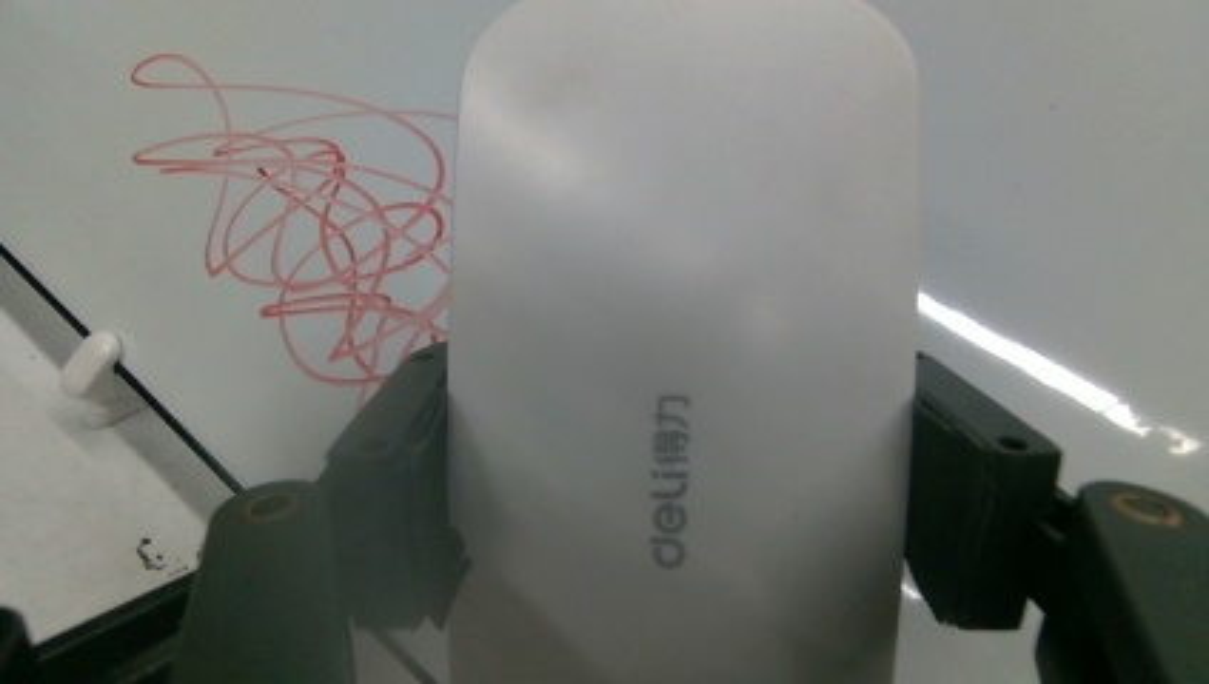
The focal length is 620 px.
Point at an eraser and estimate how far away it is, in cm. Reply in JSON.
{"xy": [680, 357], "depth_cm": 7.6}
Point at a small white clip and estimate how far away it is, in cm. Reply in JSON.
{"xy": [86, 363], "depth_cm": 19.3}
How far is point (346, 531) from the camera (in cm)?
6.8
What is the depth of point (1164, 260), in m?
0.14
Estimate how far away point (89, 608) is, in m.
0.17
